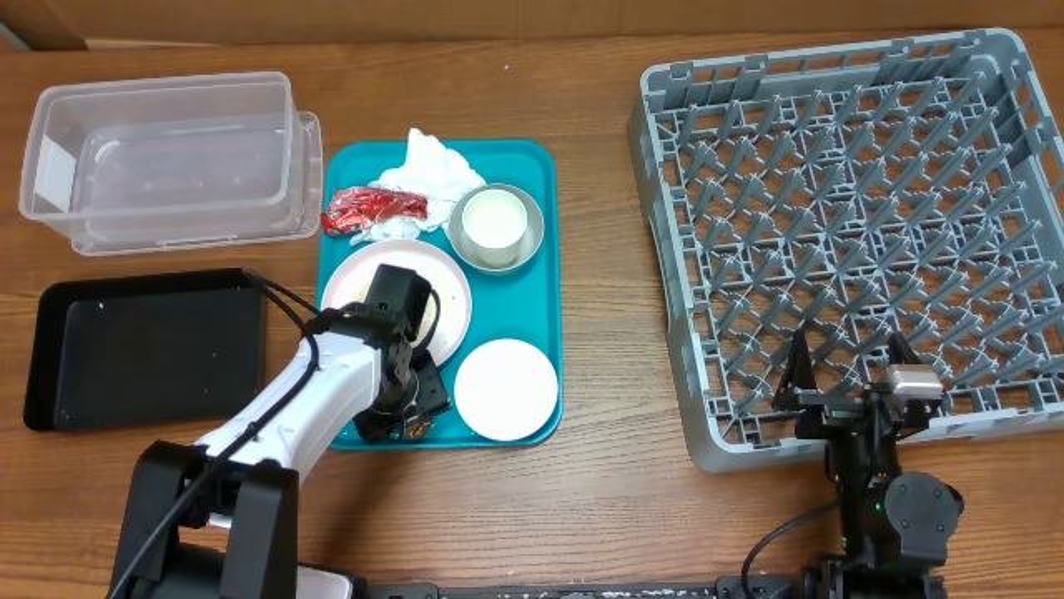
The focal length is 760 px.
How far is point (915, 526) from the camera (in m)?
0.581
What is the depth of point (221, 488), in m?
0.465
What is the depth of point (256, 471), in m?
0.441
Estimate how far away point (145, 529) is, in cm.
43.4
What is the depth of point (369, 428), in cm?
79.2
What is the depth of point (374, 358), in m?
0.603
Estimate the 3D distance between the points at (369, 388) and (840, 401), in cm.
41.6
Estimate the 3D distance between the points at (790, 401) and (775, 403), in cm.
4.6
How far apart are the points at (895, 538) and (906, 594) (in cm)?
7.7
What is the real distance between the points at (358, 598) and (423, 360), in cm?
24.5
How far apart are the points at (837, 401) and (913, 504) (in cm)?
12.0
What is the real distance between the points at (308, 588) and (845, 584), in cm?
44.3
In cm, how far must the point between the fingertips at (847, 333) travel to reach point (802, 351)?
6.2
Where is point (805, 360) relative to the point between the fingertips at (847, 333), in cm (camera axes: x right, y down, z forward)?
-5.3, 2.4, -3.3
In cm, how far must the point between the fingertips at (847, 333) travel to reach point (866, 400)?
8.4
